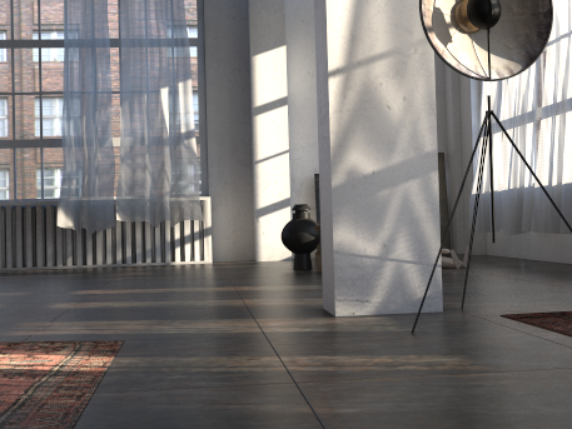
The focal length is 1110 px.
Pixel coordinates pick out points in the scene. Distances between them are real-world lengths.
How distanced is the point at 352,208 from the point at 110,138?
8.82m

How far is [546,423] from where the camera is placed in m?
2.71

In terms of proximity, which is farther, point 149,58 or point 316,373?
point 149,58

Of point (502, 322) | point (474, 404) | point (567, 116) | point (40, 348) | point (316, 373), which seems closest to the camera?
point (474, 404)

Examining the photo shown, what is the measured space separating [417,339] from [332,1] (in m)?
2.12

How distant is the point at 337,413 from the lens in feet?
9.77

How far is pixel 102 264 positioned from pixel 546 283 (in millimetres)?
7563

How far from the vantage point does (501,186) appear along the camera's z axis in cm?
1220

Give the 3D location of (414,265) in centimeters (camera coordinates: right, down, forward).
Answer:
(70, 28, 596)

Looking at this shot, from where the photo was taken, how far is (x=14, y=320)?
21.0ft

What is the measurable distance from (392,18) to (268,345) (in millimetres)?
2178

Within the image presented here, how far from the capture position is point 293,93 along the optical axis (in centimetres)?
1487

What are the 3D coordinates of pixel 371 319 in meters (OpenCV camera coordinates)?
(0.44, 0.54, 5.67)

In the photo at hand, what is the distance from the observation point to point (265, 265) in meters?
13.0

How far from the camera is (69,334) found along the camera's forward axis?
17.9ft

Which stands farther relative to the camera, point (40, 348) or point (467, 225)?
point (467, 225)

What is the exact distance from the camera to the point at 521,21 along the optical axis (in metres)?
5.61

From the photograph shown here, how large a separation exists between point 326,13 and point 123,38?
883 cm

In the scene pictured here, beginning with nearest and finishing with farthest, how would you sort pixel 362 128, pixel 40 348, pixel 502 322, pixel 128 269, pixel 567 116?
pixel 40 348 < pixel 502 322 < pixel 362 128 < pixel 567 116 < pixel 128 269

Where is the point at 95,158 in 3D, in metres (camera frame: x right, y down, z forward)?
(-2.42, -0.72, 14.32)

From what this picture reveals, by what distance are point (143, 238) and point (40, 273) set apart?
1.73m

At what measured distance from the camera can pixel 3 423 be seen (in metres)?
3.02

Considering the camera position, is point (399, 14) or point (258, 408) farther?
point (399, 14)
